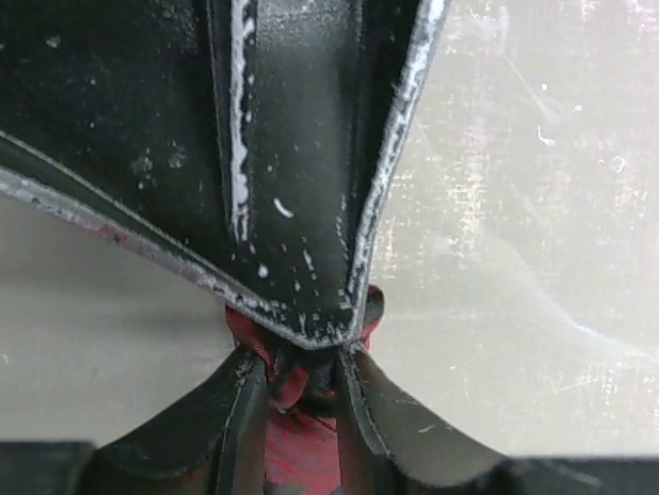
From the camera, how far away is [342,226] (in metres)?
0.097

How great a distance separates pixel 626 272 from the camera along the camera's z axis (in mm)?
203

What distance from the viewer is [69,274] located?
0.554 feet

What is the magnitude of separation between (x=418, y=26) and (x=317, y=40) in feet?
0.046

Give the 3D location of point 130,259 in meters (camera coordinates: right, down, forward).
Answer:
(-0.061, 0.004, 0.172)

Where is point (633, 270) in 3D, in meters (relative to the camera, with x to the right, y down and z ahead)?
(0.106, 0.008, 0.203)

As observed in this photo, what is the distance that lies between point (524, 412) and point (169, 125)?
0.574 ft

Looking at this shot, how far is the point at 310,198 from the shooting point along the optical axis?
3.59 inches

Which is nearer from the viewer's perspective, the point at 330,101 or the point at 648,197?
the point at 330,101

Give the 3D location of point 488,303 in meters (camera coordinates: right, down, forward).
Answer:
(0.054, 0.019, 0.195)

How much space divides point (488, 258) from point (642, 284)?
5.9cm

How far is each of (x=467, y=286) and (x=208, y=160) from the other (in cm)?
13.1

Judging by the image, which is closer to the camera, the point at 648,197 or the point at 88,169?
the point at 88,169

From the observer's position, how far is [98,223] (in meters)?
0.076

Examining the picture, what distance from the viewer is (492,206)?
190 millimetres

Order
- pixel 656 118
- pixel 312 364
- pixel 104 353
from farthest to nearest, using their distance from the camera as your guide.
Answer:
1. pixel 656 118
2. pixel 104 353
3. pixel 312 364

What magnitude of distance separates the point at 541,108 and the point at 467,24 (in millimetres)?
36

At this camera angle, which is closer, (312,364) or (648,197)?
(312,364)

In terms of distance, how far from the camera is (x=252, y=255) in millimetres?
93

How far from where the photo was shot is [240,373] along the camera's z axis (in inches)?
4.39

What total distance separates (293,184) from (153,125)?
0.023 metres

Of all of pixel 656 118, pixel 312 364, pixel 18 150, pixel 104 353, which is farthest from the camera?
pixel 656 118

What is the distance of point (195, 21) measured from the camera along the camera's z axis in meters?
0.072
